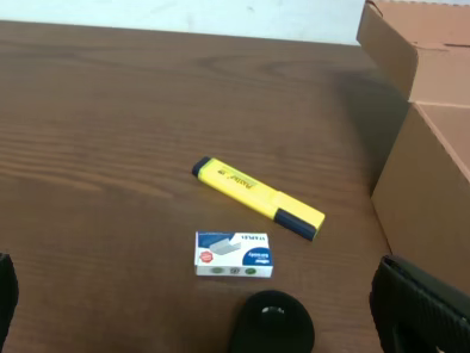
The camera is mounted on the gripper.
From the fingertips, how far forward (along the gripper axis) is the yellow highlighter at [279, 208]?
Along the tool axis, the yellow highlighter at [279, 208] sits beyond the tool tip by 180 mm.
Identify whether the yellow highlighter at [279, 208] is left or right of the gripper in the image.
Horizontally, the yellow highlighter at [279, 208] is offset from the gripper to the right.
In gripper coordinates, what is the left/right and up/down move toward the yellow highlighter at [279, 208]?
To line the gripper up with the yellow highlighter at [279, 208] in its own frame, it should move 70 mm to the right and 111 mm down.
